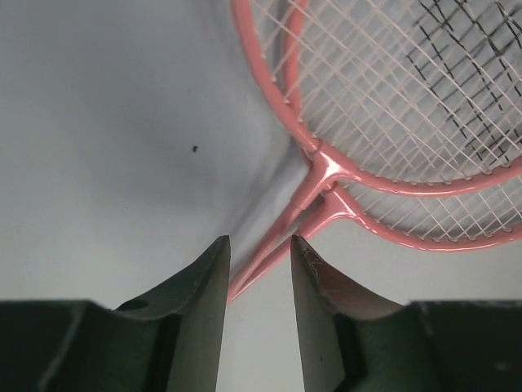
* **the racket at pixel <395, 94> fingertip range (inches):** 3.5
